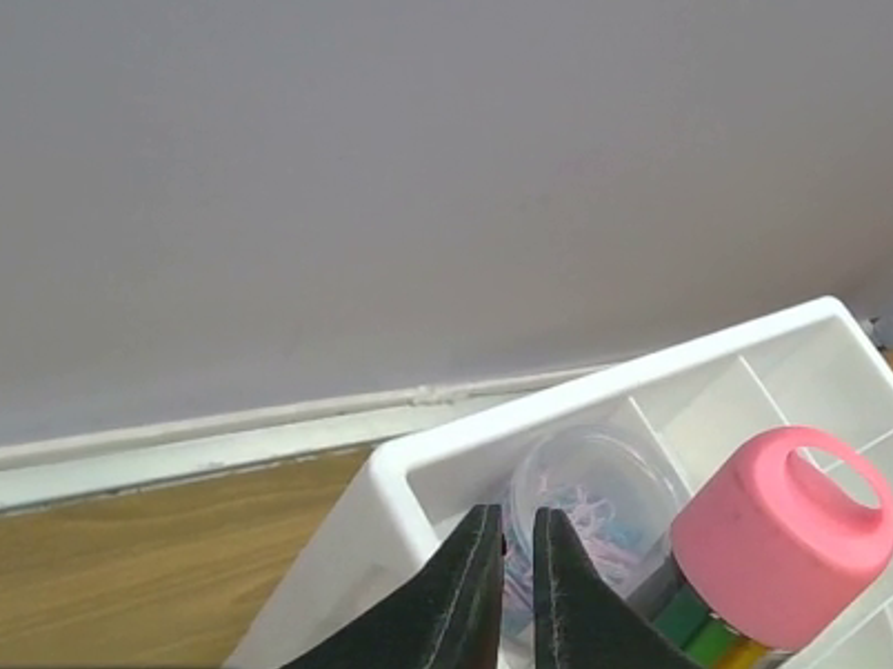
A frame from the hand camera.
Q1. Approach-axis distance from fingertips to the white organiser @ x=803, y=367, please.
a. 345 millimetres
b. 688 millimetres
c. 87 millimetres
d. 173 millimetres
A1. d

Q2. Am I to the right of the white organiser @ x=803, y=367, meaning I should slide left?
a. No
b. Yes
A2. a

